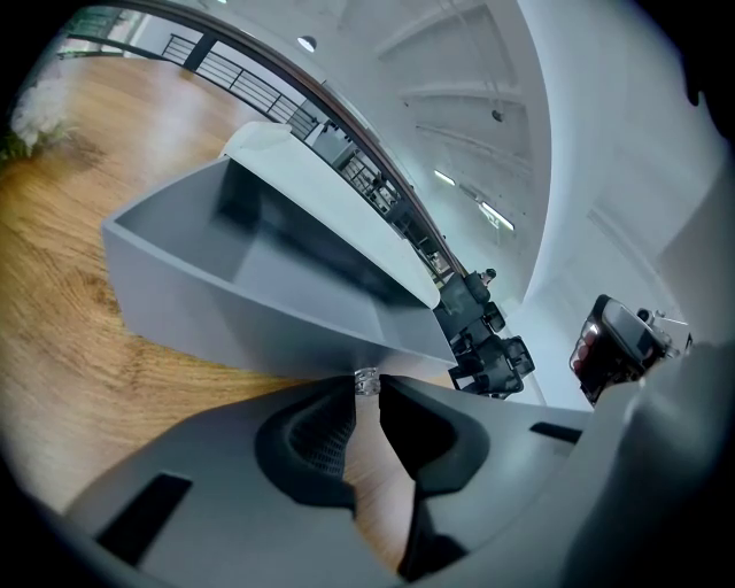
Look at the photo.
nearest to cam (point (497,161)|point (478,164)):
Point (497,161).
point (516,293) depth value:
4.3 m.
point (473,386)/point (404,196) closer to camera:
Point (404,196).
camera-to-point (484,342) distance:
1.3 m.
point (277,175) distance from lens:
0.1 m.
